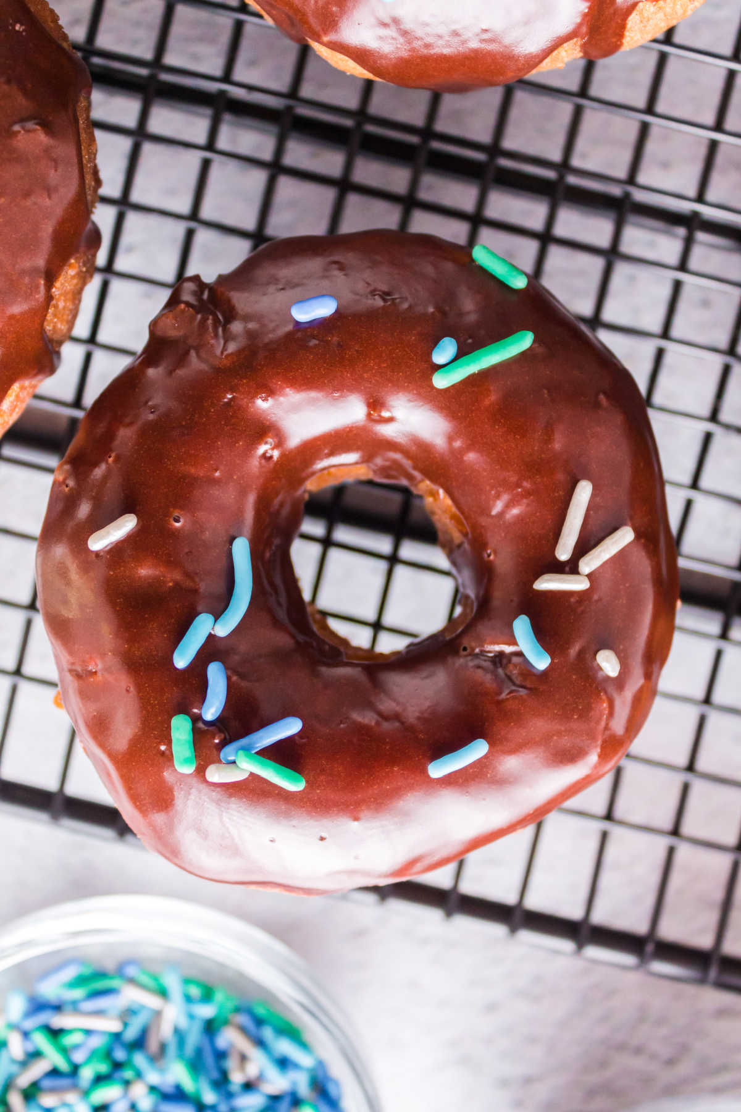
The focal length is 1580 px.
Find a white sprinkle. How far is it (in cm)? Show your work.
Pixel: (573, 519)
Opposite edges: (561, 561), (586, 479)
Span in pixels = sqrt((586 - 561)^2 + (561 - 479)^2) = 86 px
Physical span: about 1.0 cm
Depth = focal length * physical span / span in pixels = 1580 * 1.0 / 86 = 18.4 cm
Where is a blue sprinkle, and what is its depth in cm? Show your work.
Pixel: (239, 589)
Opposite edges: (225, 636), (246, 537)
Span in pixels = sqrt((246 - 225)^2 + (636 - 537)^2) = 101 px
Physical span: about 1.2 cm
Depth = focal length * physical span / span in pixels = 1580 * 1.2 / 101 = 18.8 cm
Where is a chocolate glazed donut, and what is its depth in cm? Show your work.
Pixel: (255, 476)
Opposite edges: (207, 876), (496, 258)
Span in pixels = sqrt((496 - 207)^2 + (876 - 258)^2) = 682 px
Physical span: about 8.3 cm
Depth = focal length * physical span / span in pixels = 1580 * 8.3 / 682 = 19.2 cm
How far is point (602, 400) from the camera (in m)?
0.195
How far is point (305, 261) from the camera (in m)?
0.196
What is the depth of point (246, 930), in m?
0.236
